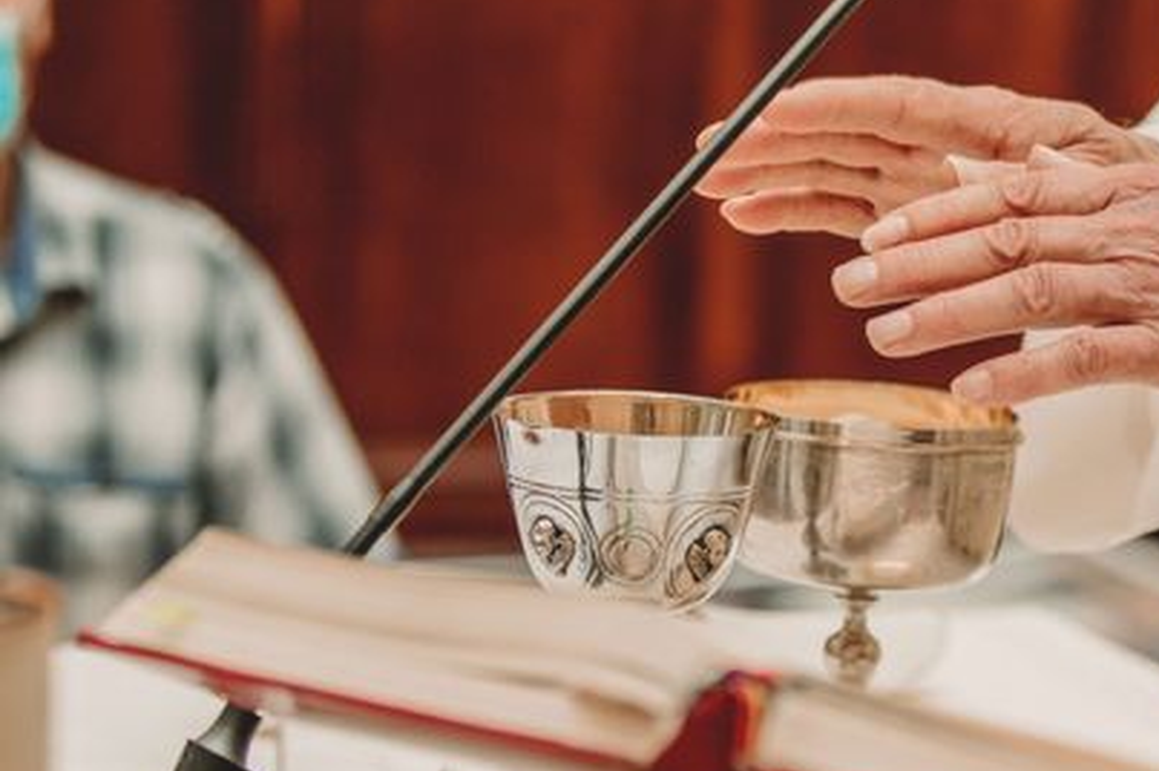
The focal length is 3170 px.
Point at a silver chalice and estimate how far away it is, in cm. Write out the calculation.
Location: (875, 496)
Opposite edges: (749, 565), (1013, 415)
Apparent size = √((1013 - 749)² + (565 - 415)²) = 304 px
True size ≈ 11.5 cm
Distance from the camera = focal length × true size / apparent size = 3170 × 11.5 / 304 = 119.9 cm
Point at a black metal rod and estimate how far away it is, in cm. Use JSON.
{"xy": [228, 743], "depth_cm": 99.8}
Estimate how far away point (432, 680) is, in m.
0.850
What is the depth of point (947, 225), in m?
1.145
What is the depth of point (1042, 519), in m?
1.497
